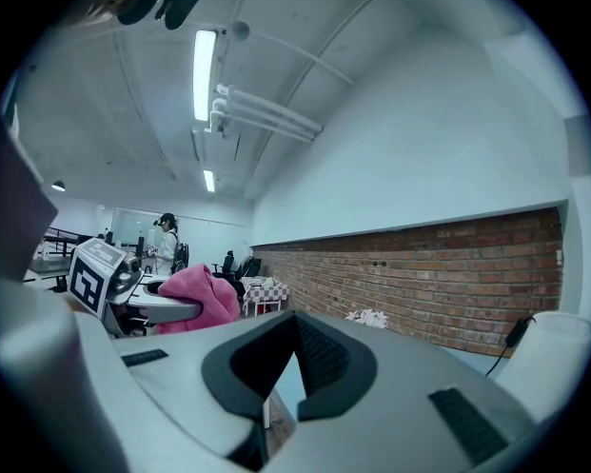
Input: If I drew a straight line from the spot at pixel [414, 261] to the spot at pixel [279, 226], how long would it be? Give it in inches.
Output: 74.2
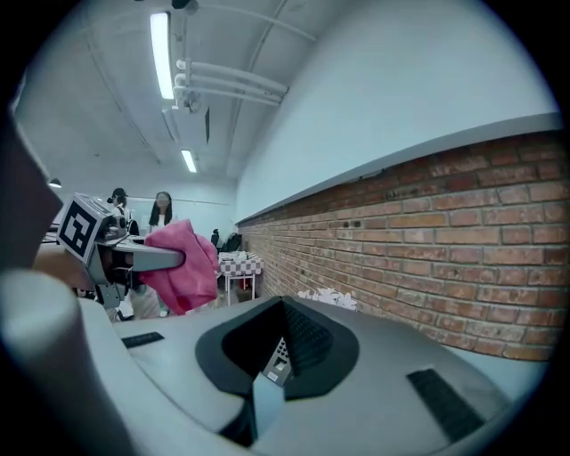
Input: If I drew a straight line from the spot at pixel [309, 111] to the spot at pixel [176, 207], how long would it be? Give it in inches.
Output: 175.5
